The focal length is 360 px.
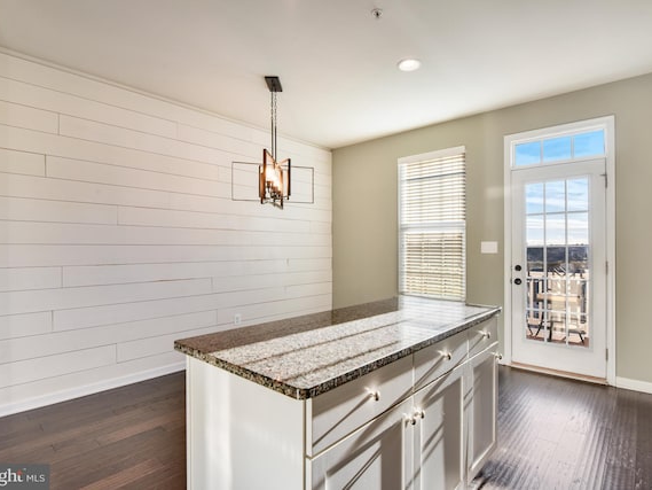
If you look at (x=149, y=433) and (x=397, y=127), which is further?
(x=397, y=127)

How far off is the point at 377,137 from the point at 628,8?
288 cm

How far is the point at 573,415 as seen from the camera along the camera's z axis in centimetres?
262

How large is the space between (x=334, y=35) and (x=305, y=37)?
0.20m

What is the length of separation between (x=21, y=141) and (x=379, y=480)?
3335 millimetres

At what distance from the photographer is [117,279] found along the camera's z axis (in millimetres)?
3276

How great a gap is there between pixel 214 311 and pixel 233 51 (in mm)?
2537

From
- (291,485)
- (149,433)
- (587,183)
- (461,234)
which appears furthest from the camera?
(461,234)

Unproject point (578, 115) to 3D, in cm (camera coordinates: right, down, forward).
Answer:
(234, -120, 330)

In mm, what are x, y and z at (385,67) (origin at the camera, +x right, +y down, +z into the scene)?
(488, -1448, 2941)

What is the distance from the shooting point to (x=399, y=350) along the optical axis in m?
1.31

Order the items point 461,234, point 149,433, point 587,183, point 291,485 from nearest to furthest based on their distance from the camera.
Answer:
point 291,485
point 149,433
point 587,183
point 461,234

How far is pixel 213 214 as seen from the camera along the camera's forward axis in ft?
13.0

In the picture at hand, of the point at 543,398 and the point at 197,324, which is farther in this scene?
the point at 197,324

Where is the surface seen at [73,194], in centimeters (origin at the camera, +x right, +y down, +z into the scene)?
(-207, -42, 305)

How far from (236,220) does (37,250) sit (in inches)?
71.1

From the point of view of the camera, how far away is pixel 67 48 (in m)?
2.75

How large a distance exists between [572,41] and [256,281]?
3.68 metres

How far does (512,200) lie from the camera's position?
12.1ft

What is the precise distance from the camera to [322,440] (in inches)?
40.8

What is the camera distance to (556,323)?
3431 millimetres

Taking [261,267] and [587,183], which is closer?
[587,183]

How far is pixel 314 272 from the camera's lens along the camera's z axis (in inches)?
203
